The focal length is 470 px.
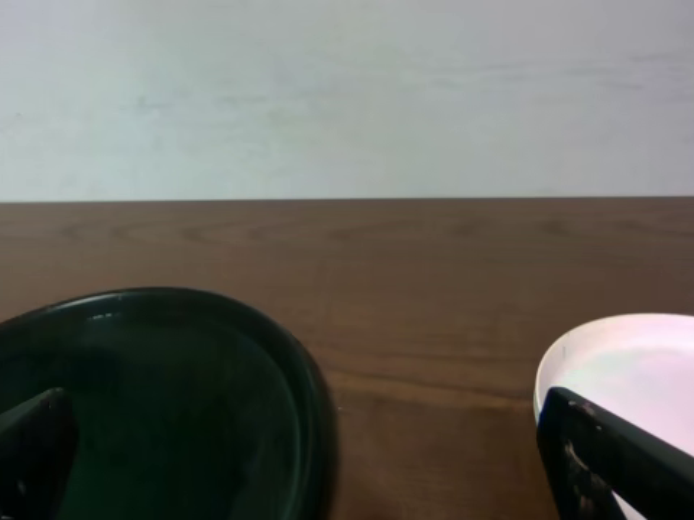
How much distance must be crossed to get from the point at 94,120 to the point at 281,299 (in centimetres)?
42.5

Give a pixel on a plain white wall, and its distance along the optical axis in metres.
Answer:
(304, 87), 0.554 metres

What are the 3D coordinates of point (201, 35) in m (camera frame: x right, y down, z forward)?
(-0.174, -0.269, 0.541)

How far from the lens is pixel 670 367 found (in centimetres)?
31.5

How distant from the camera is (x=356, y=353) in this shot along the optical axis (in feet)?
1.19

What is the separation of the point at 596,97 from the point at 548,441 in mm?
507

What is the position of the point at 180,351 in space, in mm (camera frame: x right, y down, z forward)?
(-137, 75, 373)

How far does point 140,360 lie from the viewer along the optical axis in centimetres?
36.6

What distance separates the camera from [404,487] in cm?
26.6

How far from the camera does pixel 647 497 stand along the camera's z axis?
0.235ft

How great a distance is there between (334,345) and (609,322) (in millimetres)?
189

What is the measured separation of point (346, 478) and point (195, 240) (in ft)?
1.19

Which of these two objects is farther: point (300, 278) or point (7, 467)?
point (300, 278)

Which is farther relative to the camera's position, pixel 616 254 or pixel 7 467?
pixel 616 254

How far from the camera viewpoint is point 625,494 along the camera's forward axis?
0.08 metres

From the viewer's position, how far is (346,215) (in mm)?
567

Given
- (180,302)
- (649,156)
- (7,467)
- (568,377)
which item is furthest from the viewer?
(649,156)

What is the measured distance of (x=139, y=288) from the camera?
0.43m
